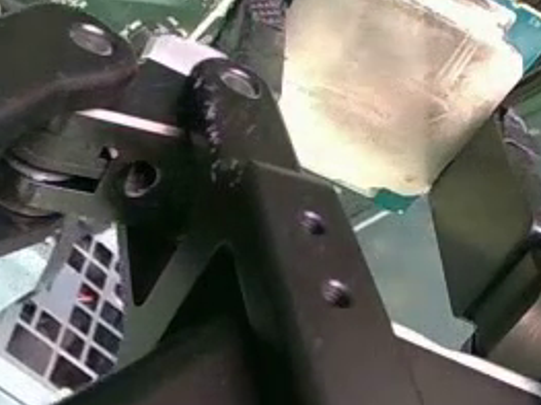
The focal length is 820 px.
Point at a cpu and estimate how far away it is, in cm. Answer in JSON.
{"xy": [398, 72], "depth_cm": 14.5}
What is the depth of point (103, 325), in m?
0.352
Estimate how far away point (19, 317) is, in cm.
31.6
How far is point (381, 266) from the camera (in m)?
0.326
